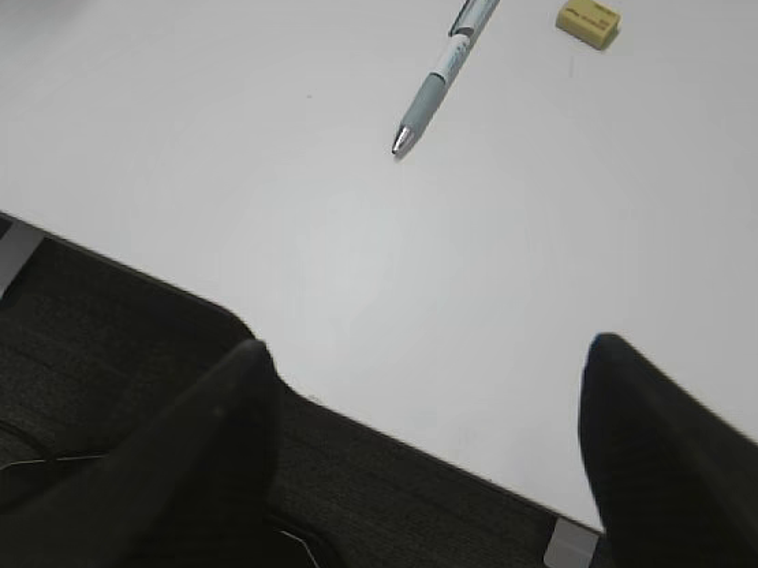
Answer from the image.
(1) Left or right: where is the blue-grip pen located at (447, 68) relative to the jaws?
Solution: Right.
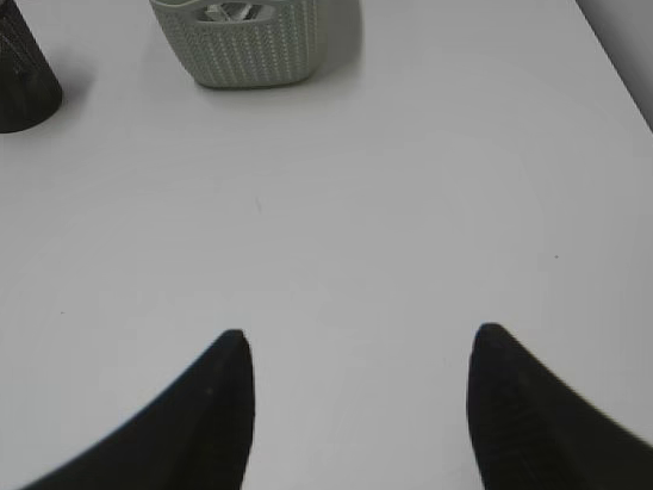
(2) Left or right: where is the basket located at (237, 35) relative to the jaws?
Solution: Left.
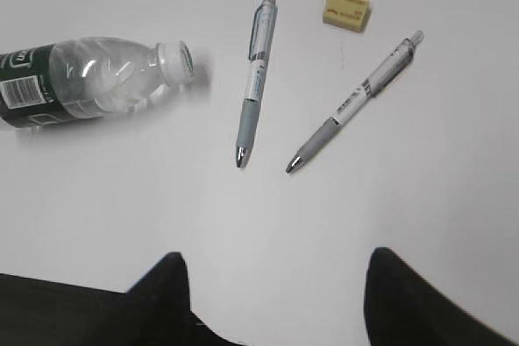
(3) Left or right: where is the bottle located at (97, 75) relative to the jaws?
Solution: Left.
